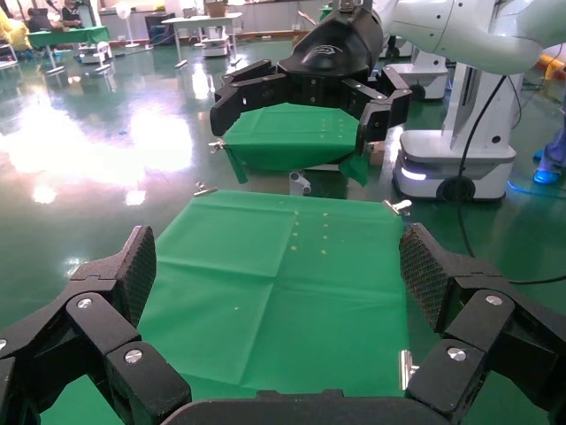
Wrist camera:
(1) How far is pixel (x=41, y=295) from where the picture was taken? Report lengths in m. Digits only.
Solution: 1.666
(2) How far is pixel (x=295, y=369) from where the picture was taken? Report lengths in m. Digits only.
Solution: 0.633
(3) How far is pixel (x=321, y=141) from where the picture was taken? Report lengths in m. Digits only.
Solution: 1.432
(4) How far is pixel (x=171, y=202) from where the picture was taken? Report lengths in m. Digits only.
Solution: 2.363
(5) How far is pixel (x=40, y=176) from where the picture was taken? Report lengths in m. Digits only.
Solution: 2.596
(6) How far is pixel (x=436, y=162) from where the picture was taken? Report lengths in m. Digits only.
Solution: 2.065
